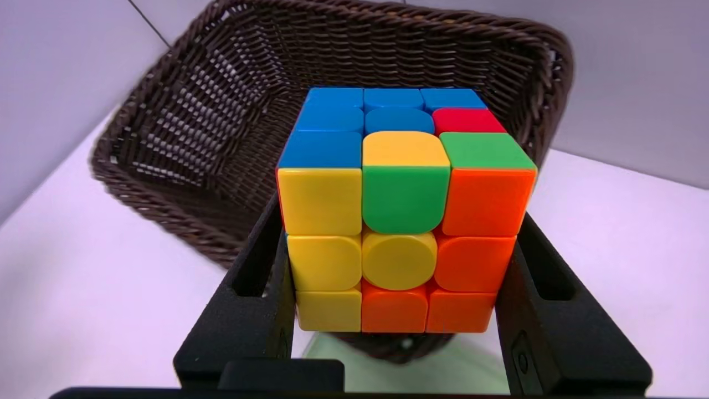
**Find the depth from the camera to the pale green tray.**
About 22.5 centimeters

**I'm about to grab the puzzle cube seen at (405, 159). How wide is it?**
About 1.9 centimeters

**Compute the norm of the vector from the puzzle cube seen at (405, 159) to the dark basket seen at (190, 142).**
About 29.5 centimeters

